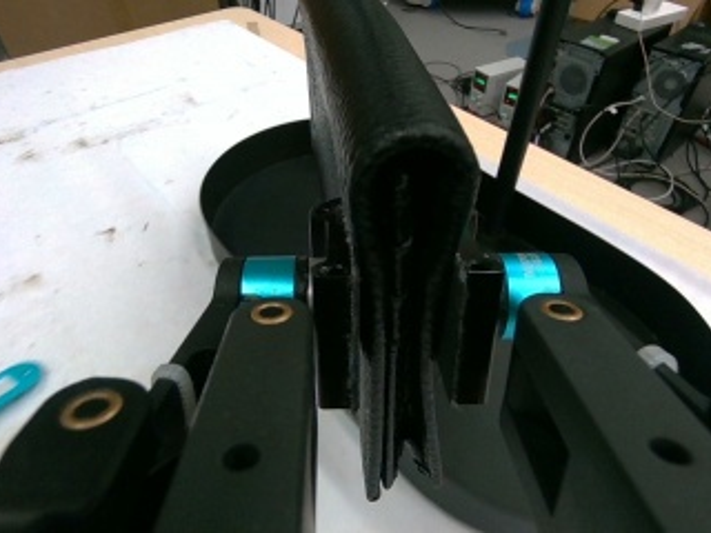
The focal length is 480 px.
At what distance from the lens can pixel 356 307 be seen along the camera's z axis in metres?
0.087

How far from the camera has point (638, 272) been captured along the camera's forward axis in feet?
0.789

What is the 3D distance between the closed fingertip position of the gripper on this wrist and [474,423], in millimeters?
123

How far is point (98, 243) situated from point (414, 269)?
0.264m

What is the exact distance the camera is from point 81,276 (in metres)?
0.271

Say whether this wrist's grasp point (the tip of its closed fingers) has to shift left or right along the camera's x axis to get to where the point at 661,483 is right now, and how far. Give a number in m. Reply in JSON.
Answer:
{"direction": "right", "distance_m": 0.022}

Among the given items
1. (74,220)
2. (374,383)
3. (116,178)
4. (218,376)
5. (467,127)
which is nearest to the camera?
(218,376)

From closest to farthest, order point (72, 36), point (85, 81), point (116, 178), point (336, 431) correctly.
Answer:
point (336, 431), point (116, 178), point (85, 81), point (72, 36)

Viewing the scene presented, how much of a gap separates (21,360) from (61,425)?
0.719 ft

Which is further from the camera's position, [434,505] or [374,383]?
[434,505]

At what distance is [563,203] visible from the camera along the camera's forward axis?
350 mm

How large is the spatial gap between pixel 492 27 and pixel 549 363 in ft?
8.854

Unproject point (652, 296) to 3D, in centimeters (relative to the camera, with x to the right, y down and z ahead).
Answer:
(14.6, 1.5, 23.8)

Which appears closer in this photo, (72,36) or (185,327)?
(185,327)

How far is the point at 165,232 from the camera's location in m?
0.298

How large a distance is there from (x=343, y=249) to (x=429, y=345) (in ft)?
0.081

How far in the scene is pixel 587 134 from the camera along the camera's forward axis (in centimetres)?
144.1

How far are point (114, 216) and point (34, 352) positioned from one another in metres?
0.106

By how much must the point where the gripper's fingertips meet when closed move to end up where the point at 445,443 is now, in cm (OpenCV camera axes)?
(3.0, 6.8, 9.0)

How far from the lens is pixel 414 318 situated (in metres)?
0.091

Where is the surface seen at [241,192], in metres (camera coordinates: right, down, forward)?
(-0.076, -0.050, 0.322)

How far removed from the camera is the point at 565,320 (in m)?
0.074

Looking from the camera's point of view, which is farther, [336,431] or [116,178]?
[116,178]

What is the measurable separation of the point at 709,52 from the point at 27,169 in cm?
161.4

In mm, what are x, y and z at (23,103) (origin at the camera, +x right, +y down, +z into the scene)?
(-292, -144, 418)

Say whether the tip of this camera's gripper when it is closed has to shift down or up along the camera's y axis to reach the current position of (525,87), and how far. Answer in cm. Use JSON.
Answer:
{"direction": "up", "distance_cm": 9.0}

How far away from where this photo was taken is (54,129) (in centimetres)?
38.6
